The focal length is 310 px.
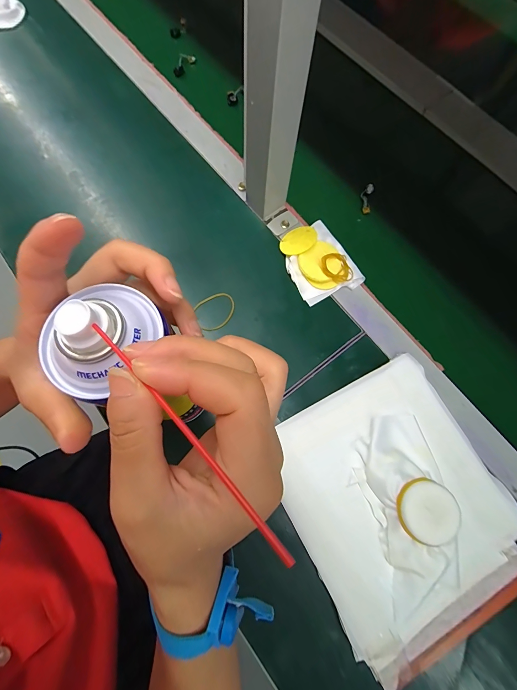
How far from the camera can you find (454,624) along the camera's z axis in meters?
0.29

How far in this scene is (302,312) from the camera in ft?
1.26

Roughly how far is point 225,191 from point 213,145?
3.35 inches

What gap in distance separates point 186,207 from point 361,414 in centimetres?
35.1

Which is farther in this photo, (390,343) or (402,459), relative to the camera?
(390,343)

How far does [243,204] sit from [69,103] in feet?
1.10

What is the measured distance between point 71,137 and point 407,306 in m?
0.57

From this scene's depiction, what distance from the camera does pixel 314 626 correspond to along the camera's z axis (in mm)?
293

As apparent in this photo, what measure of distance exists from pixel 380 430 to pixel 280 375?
221mm

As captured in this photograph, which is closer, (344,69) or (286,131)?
(286,131)

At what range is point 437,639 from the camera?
285mm

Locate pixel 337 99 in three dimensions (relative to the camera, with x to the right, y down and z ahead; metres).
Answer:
(0.217, -0.674, 0.854)

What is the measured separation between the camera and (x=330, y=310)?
0.39m

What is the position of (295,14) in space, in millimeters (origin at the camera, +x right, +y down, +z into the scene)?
(27, -246, 231)

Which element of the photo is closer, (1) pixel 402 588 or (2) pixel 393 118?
(1) pixel 402 588

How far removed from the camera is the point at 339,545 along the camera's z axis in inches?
12.19

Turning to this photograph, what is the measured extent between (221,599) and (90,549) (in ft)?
0.77

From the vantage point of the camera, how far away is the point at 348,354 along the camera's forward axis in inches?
14.62

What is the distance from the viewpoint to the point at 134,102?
491mm

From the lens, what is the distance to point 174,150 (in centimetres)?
46.6

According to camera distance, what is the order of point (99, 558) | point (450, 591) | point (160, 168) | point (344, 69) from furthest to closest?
point (344, 69) > point (160, 168) > point (99, 558) > point (450, 591)

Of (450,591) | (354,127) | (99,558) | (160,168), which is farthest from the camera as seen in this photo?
(354,127)

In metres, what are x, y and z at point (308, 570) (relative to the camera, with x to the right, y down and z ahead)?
(0.049, 0.220, 0.303)
